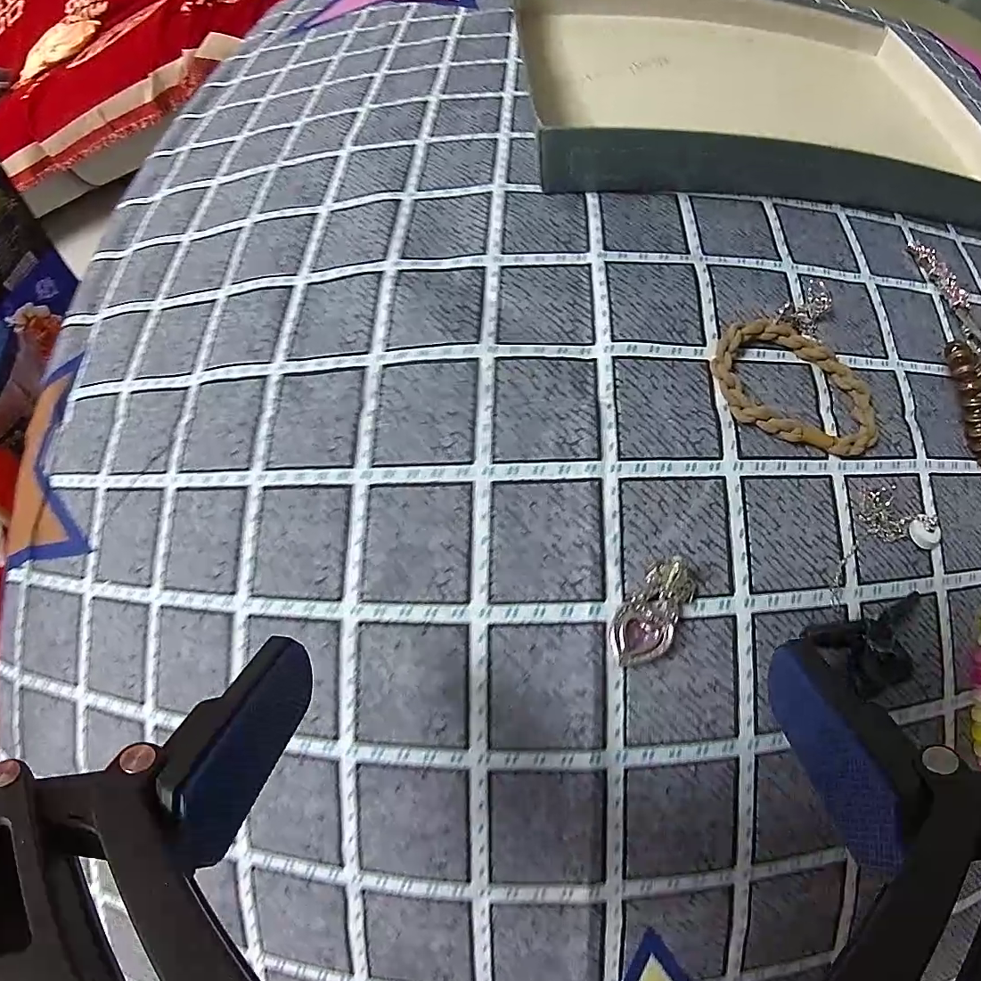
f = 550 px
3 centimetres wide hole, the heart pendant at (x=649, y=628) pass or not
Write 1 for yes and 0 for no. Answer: 1
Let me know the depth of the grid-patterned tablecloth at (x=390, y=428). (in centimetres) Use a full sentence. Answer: The grid-patterned tablecloth at (x=390, y=428) sits 17.4 centimetres from the camera.
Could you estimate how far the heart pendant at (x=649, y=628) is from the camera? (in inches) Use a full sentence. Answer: The distance between the lens and the heart pendant at (x=649, y=628) is 5.9 inches.
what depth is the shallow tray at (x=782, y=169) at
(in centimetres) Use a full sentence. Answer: The depth of the shallow tray at (x=782, y=169) is 19.0 centimetres.
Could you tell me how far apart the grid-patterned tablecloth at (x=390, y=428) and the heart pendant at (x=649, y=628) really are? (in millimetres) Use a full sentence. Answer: The straight-line distance between the grid-patterned tablecloth at (x=390, y=428) and the heart pendant at (x=649, y=628) is 102 millimetres.
